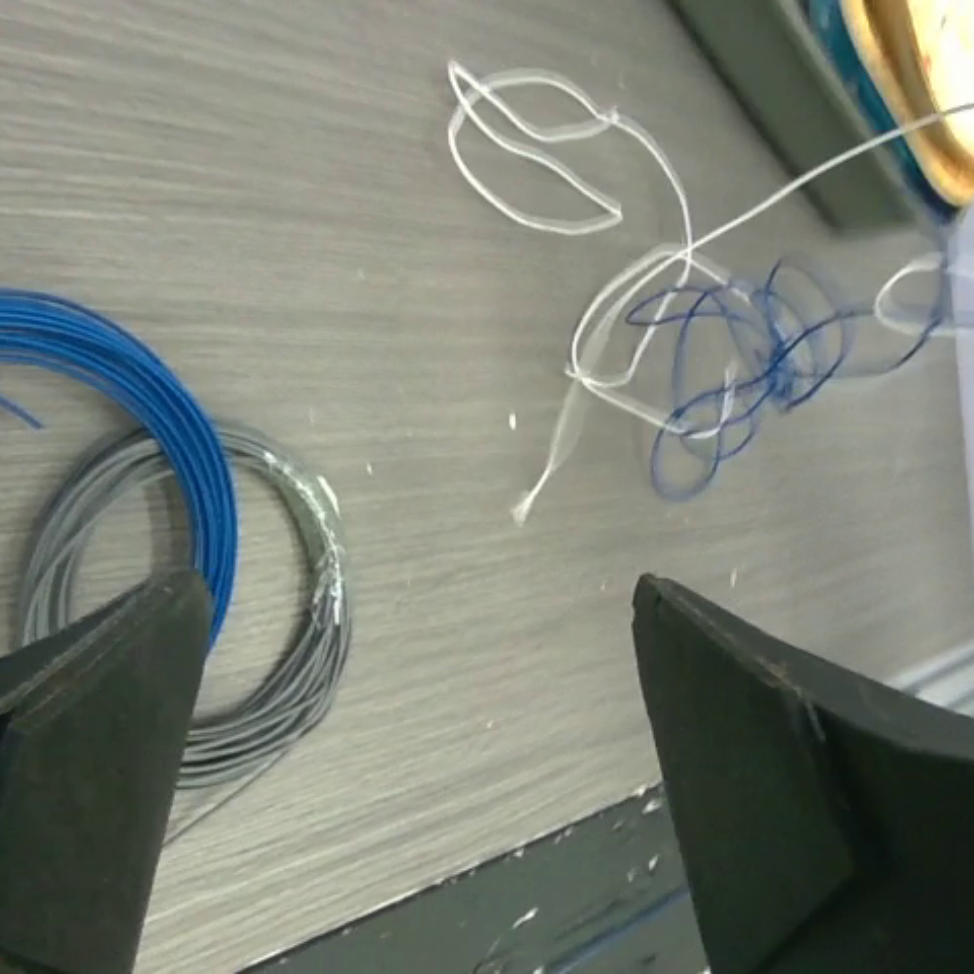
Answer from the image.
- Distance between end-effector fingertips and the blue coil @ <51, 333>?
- About 147 mm straight-line.
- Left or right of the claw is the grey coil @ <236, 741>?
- Left, that's it.
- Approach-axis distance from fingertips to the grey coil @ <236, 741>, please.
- About 27 mm, forward only.
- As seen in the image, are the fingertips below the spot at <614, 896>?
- No.
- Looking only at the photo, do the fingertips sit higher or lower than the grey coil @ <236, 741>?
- In the photo, the fingertips appear higher than the grey coil @ <236, 741>.
